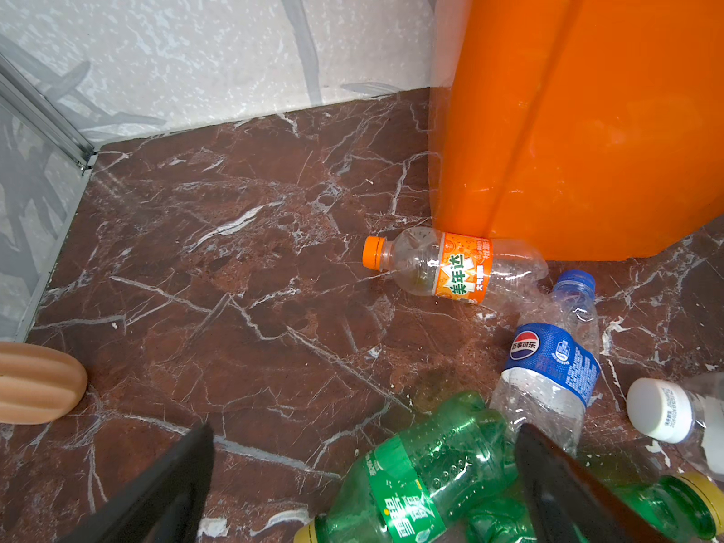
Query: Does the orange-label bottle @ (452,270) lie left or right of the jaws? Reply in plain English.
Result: From the hand's current position, the orange-label bottle @ (452,270) is to the right.
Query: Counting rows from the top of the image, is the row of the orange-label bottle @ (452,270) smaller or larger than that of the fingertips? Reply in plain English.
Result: The row number is smaller for the orange-label bottle @ (452,270).
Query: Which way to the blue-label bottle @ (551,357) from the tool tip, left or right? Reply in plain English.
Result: In this image, the blue-label bottle @ (551,357) sits on the gripper's right.
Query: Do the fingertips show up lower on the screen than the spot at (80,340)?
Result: Yes.
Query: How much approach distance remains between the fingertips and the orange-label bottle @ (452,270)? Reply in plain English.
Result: Projected onto the approach axis, the distance from the fingertips to the orange-label bottle @ (452,270) comes to 17.1 cm.
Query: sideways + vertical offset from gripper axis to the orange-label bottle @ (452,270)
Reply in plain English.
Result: Aligning the claw with the orange-label bottle @ (452,270) in the end effector's frame takes 7.9 cm to the right and 2.9 cm down.
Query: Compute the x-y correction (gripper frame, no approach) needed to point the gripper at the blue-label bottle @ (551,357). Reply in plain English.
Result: The sideways and vertical offset from the gripper's axis to the blue-label bottle @ (551,357) is 14.3 cm to the right and 7.0 cm down.
